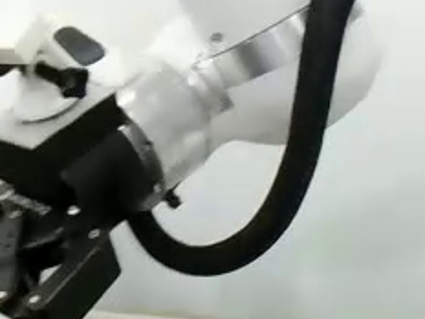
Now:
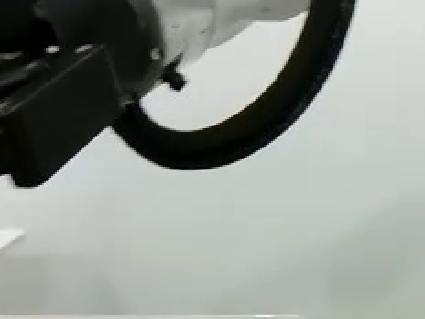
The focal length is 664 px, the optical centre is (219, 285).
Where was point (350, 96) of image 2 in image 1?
[376, 78]
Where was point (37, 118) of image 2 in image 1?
[53, 308]
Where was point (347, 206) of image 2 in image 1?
[361, 180]
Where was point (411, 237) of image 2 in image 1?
[418, 216]
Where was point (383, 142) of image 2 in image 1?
[403, 124]
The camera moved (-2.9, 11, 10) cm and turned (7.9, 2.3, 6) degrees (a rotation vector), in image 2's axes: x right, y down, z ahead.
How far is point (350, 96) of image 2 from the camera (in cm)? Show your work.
Match in image 1: (376, 78)
Lens distortion: too large to triangulate
Depth ≈ 136.9 cm
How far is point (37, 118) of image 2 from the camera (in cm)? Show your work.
Match in image 1: (53, 308)
Lens distortion: too large to triangulate
Depth ≈ 19.2 cm
